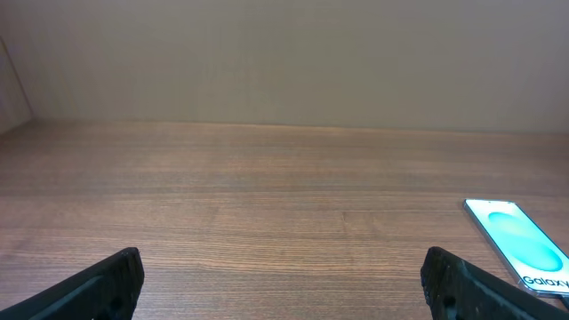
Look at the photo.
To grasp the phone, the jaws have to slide right.
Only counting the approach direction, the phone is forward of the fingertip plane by 164 millimetres.
